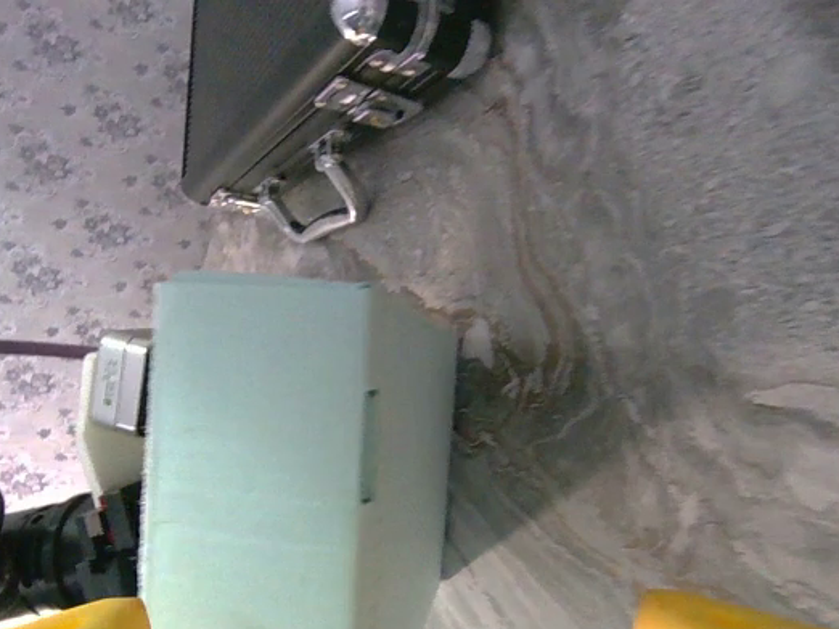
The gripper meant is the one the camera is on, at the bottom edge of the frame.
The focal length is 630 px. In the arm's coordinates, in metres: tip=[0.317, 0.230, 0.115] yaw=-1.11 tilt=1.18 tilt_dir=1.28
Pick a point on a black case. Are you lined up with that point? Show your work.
Black case: at (296, 79)
Going straight down, the gripper lands at: (777, 588)
Error right in the image ≈ -0.127 m
Error up in the image ≈ 0.203 m
Image right, in the arm's axes = (cos(yaw), sin(yaw)) = (cos(-1.11), sin(-1.11)) = (0.445, -0.896)
Image up, in the arm's axes = (-sin(yaw), cos(yaw)) = (0.896, 0.445)
Move = error right * image right + error up * image up = -0.127 * (0.445, -0.896) + 0.203 * (0.896, 0.445) = (0.125, 0.204) m
Target = tip + move = (0.317, 0.230) + (0.125, 0.204) = (0.442, 0.434) m
Distance to move = sqrt(0.125^2 + 0.204^2) = 0.239 m
Lined up (within 0.02 m)? 0.239 >= 0.02, so no
